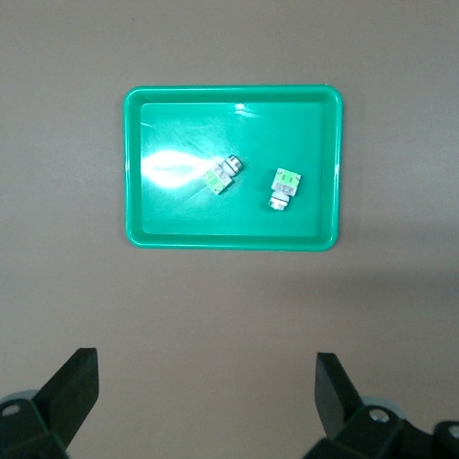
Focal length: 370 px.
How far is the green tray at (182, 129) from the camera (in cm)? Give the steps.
Actual size ≈ 33.4 cm
Opposite edges: (125, 167), (338, 167)
Size in pixels = 338 - 125 = 213 px
Distance = focal length × actual size / size in pixels = 370 × 33.4 / 213 = 58.0 cm
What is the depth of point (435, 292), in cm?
60.4
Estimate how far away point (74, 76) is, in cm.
59.8
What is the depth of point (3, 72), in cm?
60.4
